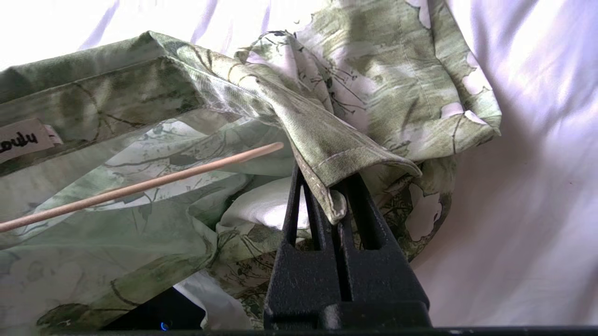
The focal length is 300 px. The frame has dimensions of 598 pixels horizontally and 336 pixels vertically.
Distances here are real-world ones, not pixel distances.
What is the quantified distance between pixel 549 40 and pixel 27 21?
0.545m

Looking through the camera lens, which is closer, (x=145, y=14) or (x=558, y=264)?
(x=558, y=264)

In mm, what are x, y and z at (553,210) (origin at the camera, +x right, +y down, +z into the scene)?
(206, 34, 238)

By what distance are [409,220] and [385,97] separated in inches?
4.19

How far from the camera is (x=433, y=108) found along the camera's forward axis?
0.209 metres

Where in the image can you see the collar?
[326,181]

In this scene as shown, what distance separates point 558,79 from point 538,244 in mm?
135

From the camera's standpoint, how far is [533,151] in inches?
9.02

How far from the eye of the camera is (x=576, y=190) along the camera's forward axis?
9.01 inches

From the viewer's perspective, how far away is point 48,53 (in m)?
0.371

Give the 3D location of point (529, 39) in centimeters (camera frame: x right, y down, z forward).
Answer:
(16.8, -9.5, 21.5)

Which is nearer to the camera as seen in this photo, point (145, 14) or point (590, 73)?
point (590, 73)

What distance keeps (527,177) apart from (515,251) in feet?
0.224

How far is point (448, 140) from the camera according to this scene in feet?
0.649

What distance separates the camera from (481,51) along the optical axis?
22.3 centimetres

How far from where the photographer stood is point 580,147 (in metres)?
0.218

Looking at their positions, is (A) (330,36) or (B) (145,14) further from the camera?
(B) (145,14)

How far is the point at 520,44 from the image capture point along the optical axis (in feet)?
0.711
